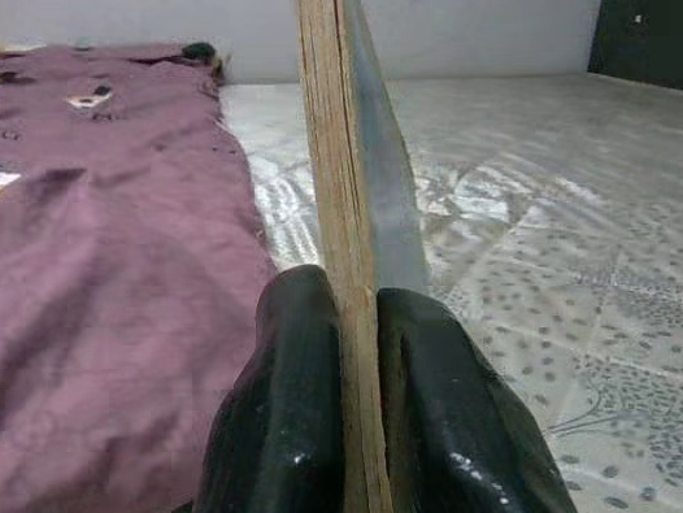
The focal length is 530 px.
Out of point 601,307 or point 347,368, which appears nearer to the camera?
point 347,368

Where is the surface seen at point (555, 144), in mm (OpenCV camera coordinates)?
(327, -171, 827)

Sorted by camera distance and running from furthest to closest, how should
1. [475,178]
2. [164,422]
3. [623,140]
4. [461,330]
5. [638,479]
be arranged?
[623,140] > [475,178] > [638,479] > [164,422] > [461,330]

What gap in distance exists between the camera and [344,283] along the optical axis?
93 mm

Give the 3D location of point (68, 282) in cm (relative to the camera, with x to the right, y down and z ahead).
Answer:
(-12.2, 1.2, 23.2)

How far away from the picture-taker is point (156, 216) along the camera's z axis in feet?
1.444

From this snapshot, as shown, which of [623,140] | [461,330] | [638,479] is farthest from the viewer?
[623,140]

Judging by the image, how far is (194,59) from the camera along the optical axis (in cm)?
120.6

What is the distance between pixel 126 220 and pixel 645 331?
1.105ft

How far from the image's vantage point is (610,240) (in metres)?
0.500

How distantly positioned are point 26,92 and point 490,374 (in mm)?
1150

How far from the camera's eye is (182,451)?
0.213 meters

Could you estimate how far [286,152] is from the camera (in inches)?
29.92

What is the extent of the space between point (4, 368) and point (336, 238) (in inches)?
6.64

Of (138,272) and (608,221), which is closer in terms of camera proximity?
(138,272)

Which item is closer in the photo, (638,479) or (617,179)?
(638,479)

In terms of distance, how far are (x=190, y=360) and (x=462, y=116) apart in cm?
89.7

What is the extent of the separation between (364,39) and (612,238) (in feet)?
1.503

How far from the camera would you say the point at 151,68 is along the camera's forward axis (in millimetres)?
1162

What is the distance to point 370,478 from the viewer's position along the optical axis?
81 mm

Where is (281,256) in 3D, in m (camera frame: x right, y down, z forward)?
(-0.053, 0.000, 0.462)

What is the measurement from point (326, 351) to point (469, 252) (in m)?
0.420

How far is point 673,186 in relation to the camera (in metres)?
0.655
